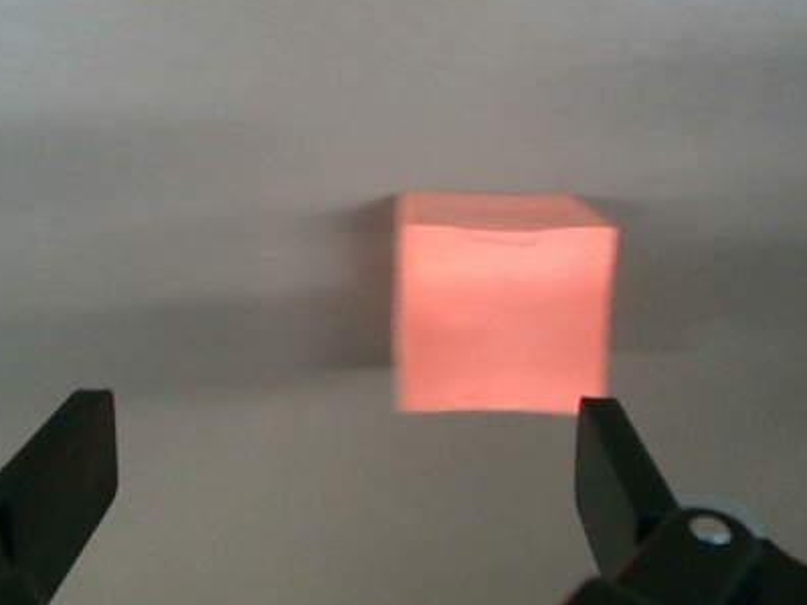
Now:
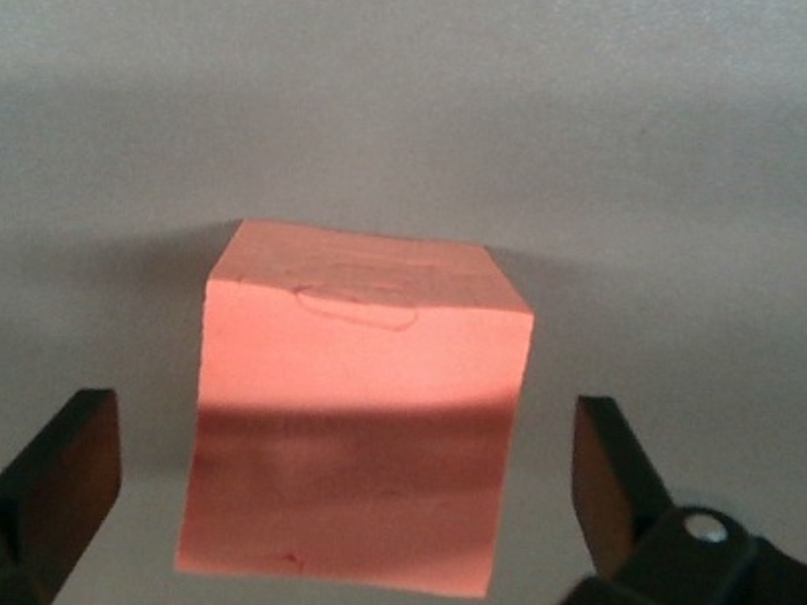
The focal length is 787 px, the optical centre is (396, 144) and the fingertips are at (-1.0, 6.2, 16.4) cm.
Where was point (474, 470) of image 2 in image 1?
[584, 346]
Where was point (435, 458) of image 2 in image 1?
[559, 337]
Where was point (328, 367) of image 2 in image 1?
[486, 273]
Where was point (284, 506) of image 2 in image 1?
[465, 368]
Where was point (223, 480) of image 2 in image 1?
[426, 354]
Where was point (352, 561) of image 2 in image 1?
[514, 397]
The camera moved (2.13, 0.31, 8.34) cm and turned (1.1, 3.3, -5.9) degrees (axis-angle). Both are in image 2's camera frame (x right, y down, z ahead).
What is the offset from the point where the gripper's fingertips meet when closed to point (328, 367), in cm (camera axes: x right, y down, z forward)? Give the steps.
Match in image 1: (486, 273)
Lens distortion: small
Without the rotation = (486, 273) rotated by (-1.1, -3.3, 5.9) degrees = (426, 294)
Parallax in x = 426 - 328 = 98 px
Pixels from centre = 426 - 396 = 30 px
Depth = (focal length · move right - pixels from centre · move ahead) / parallax = (787 · 2.13 - 30 · 8.34) / 98 = (1676.31 - 250.2) / 98 = 1426.11 / 98 = 14.6 cm
Right of the camera = (x - centre x) · depth / focal length = (328 - 396) · 14.6 / 787 = -1.3 cm
Down from the camera = (y - centre y) · depth / focal length = (367 - 144) · 14.6 / 787 = 4.1 cm
From the fingertips = (right, down, depth) - fingertips = (-1.3, 4.1, 14.6) - (-1.0, 6.2, 16.4) = (-0.3, -2.1, -1.8) cm
Between the fingers? no
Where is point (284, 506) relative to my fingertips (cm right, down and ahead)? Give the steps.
Match in image 1: (465, 368)
Lens distortion: small
Without the rotation = (465, 368) rotated by (-1.1, -3.3, 5.9) degrees = (396, 387)
Parallax in y = 387 - 506 = -119 px
Pixels from centre = 387 - 144 = 243 px
Depth = (focal length · move down - pixels from centre · move ahead) / parallax = (787 · 0.31 - 243 · 8.34) / (-119) = (243.97 - 2026.62) / (-119) = -1782.65 / (-119) = 15.0 cm
Right of the camera = (x - centre x) · depth / focal length = (284 - 396) · 15.0 / 787 = -2.1 cm
Down from the camera = (y - centre y) · depth / focal length = (506 - 144) · 15.0 / 787 = 6.9 cm
From the fingertips = (right, down, depth) - fingertips = (-2.1, 6.9, 15.0) - (-1.0, 6.2, 16.4) = (-1.1, 0.7, -1.4) cm
Between the fingers? yes
